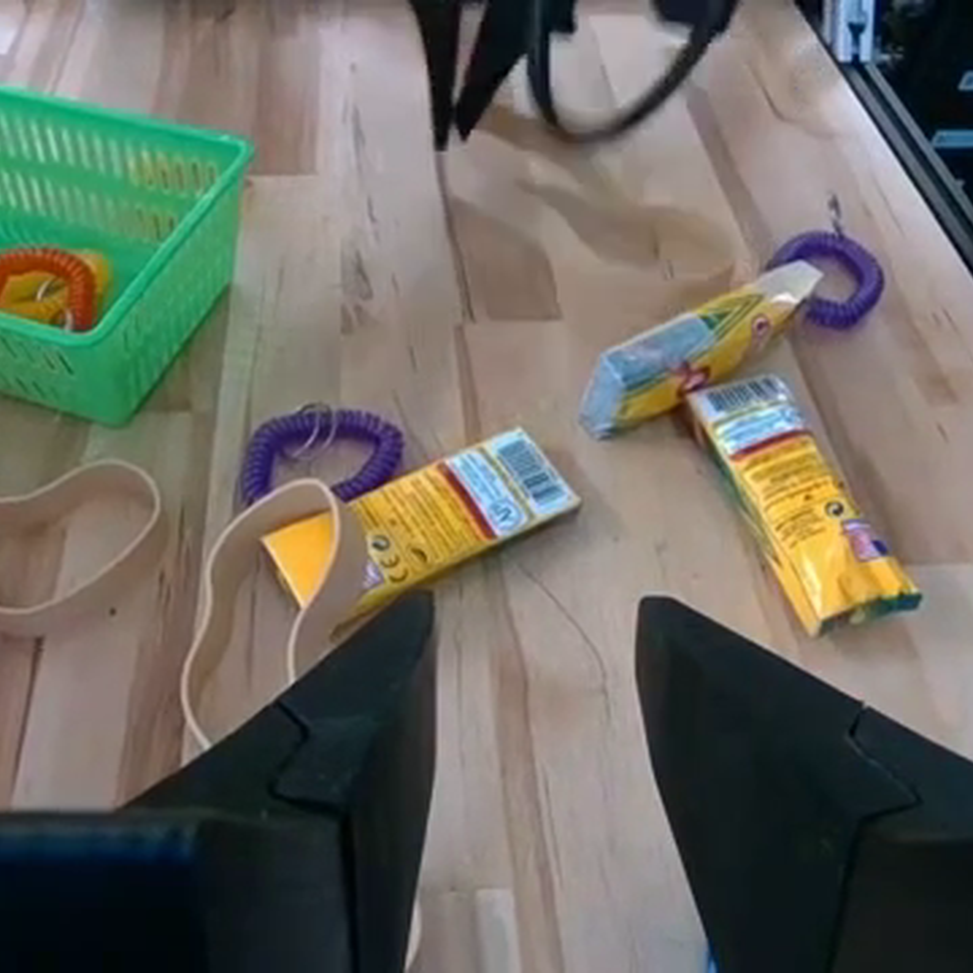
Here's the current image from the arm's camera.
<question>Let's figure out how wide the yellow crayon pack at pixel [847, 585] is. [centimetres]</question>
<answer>Around 3.0 cm.</answer>
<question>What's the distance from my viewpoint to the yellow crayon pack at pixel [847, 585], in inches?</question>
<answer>Around 10.1 in.</answer>
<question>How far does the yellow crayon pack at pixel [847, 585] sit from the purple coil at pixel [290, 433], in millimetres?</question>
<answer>Around 186 mm.</answer>
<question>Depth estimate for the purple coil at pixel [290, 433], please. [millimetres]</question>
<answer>Around 306 mm.</answer>
